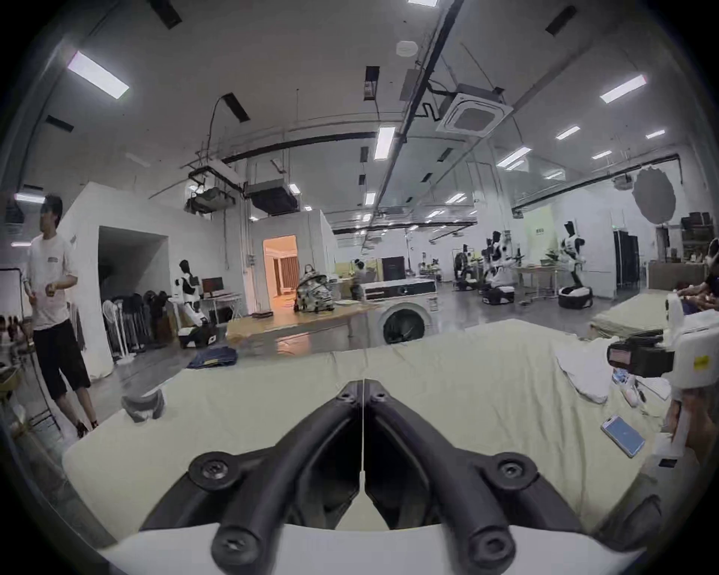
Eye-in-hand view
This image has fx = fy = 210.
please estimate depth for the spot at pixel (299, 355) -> It's about 1.066m away.
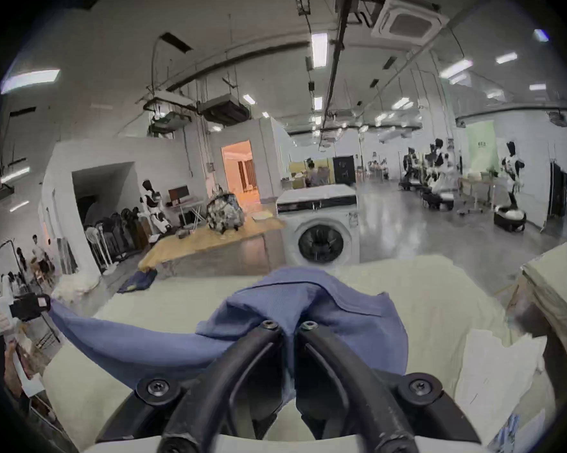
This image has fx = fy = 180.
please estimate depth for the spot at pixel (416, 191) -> It's about 4.963m away.
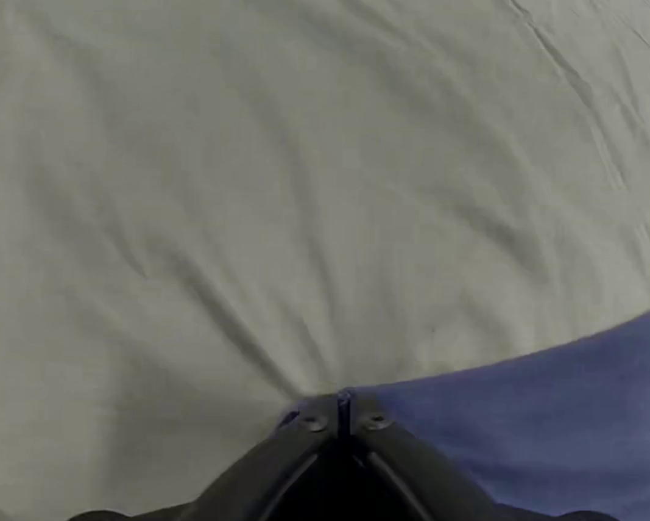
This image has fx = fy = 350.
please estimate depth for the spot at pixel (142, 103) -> It's about 0.151m away.
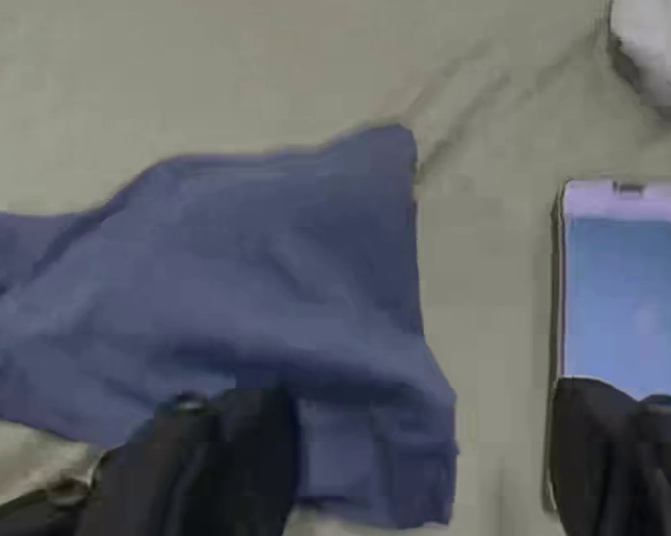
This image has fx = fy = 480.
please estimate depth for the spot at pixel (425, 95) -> It's about 0.259m away.
